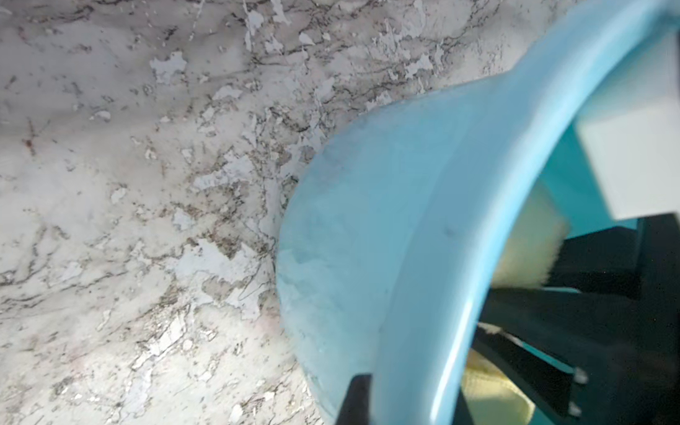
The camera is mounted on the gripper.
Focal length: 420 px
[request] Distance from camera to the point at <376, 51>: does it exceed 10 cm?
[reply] Yes.
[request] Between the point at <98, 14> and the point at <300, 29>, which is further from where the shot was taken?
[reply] The point at <300, 29>.
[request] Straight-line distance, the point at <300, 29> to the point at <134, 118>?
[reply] 9.1 cm.
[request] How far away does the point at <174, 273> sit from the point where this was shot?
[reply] 21.1 cm.
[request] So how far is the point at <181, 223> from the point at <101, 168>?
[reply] 4.0 cm.
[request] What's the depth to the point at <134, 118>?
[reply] 18.9 cm.
